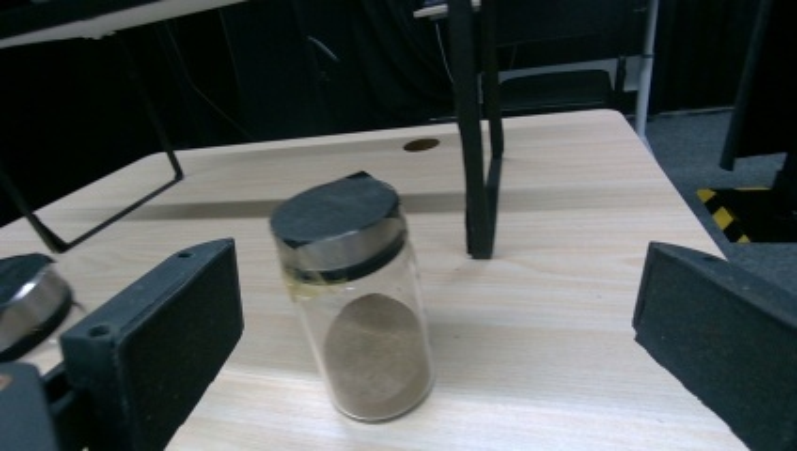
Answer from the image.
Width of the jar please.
Just about 5.2 centimetres.
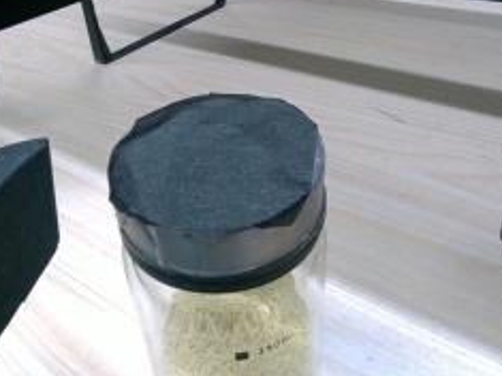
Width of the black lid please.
Just about 4.9 centimetres.
